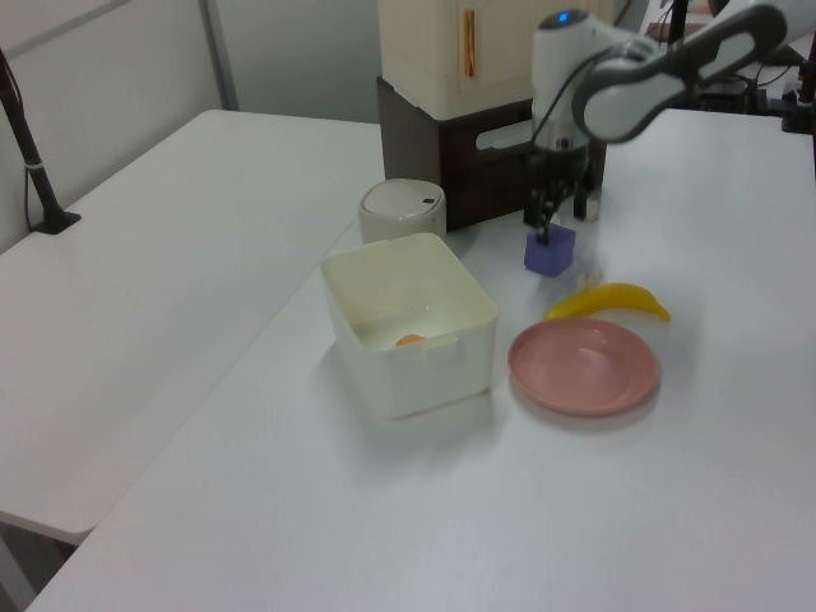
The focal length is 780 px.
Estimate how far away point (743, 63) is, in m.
0.90
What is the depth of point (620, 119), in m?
0.96
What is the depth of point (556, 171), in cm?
115.3
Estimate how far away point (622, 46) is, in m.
1.01
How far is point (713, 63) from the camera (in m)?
0.91
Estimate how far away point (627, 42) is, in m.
1.02
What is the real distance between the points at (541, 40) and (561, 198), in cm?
25.0
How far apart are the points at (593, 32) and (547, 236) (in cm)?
32.1
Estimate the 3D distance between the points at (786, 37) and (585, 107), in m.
0.23
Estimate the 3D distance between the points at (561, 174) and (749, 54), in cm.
32.2
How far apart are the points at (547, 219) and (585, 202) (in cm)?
9.4
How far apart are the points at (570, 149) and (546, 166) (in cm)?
4.3
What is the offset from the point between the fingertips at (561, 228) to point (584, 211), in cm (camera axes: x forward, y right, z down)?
0.3, 3.8, -2.9
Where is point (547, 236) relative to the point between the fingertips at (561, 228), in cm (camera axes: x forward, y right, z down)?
-3.9, -3.0, 1.6
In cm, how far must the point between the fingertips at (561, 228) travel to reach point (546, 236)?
5.3
